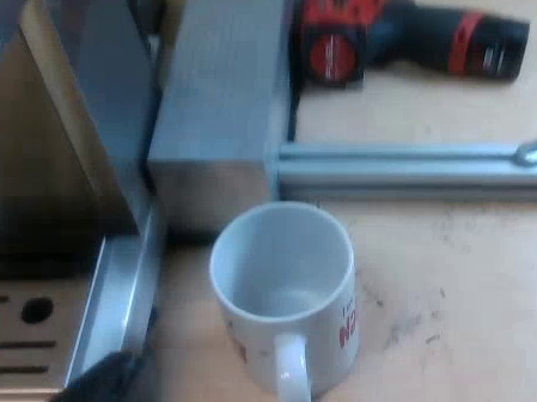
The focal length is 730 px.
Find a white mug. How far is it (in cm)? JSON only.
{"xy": [285, 293], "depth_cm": 47.8}
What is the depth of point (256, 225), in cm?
43.8
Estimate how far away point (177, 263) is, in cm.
52.8
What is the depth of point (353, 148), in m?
0.545
